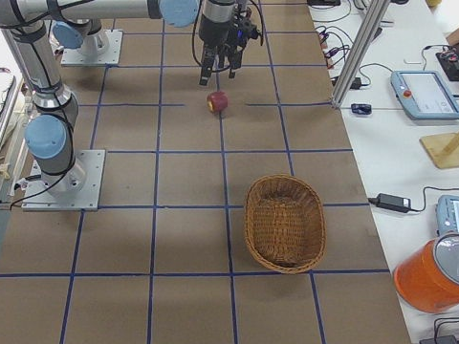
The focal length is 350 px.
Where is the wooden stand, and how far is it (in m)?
(450, 150), 1.366 m
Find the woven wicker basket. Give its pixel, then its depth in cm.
(285, 224), 112.6 cm
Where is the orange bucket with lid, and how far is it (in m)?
(450, 271), 0.919 m
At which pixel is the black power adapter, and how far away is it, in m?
(382, 200), 1.263 m
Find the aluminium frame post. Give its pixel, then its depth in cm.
(374, 20), 110.1 cm
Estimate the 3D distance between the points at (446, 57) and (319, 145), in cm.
95.1
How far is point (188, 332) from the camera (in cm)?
98.0
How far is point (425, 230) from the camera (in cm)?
122.0
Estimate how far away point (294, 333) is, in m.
0.98
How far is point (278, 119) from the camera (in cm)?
138.5
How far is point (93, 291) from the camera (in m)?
1.04
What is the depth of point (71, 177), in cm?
115.9
